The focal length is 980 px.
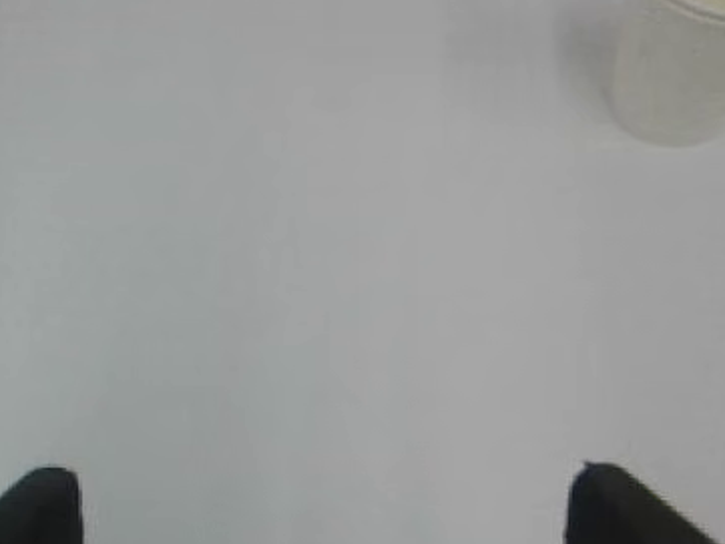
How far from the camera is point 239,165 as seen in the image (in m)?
0.436

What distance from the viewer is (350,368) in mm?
382

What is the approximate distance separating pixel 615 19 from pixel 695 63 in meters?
0.101

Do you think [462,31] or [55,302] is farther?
[462,31]

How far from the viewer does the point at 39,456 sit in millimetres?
360

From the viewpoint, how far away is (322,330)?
391mm

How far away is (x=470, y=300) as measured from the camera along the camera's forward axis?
399 millimetres

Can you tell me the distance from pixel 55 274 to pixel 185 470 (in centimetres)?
10.6

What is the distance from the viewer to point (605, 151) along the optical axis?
442 mm

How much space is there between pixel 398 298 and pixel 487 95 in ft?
0.387

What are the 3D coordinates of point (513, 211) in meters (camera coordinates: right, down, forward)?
(0.064, -0.026, 0.424)

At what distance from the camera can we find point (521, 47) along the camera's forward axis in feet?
1.563

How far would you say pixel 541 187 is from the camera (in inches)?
16.95

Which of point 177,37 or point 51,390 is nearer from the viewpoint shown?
point 51,390

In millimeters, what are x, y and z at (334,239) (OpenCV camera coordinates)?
(-12, -14, 414)

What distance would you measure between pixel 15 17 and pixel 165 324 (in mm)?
199

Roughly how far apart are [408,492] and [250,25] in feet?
0.815

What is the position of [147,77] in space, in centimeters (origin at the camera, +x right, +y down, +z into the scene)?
(-10.2, -9.2, 46.4)

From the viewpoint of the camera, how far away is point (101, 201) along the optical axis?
42.4 cm

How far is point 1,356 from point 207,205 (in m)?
0.106

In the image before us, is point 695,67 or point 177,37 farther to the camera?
point 177,37
